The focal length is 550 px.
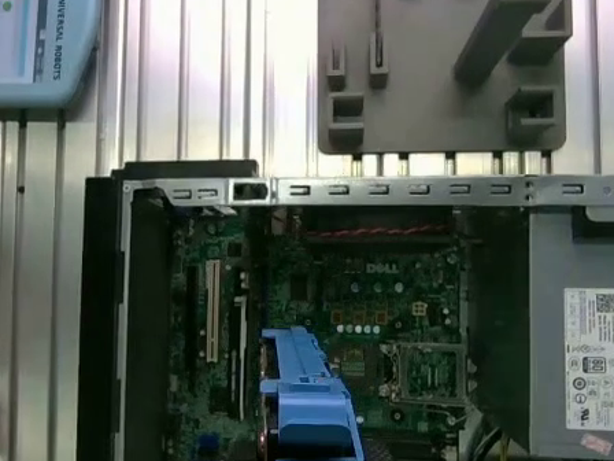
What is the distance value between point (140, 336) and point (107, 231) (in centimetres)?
7.9

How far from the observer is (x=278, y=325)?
1.501ft

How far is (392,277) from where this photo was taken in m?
0.457

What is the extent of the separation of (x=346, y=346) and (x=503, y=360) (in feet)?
0.442

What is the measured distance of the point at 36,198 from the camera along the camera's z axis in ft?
1.655

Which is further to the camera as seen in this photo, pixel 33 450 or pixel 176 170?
pixel 33 450

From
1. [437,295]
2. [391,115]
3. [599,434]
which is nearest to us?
[599,434]

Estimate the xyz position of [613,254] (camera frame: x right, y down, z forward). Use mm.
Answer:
(170, 14, 312)

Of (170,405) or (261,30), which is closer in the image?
(170,405)

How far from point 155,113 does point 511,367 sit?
1.215 feet

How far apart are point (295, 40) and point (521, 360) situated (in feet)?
1.108

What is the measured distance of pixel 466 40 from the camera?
0.486m

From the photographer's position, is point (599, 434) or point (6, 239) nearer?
point (599, 434)

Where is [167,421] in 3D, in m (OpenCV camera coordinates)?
(-0.119, 0.164, 0.452)

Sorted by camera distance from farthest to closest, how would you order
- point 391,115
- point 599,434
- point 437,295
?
1. point 391,115
2. point 437,295
3. point 599,434

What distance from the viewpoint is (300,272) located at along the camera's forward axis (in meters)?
0.462

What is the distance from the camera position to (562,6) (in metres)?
0.449

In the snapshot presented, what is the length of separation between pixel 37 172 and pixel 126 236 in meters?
0.248

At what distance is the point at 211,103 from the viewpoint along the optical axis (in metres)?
0.504

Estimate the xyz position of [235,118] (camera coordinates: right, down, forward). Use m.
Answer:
(-0.066, -0.102, 0.501)

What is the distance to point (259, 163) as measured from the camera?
1.624 feet

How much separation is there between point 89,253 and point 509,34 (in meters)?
0.321

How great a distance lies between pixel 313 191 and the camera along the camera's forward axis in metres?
0.310
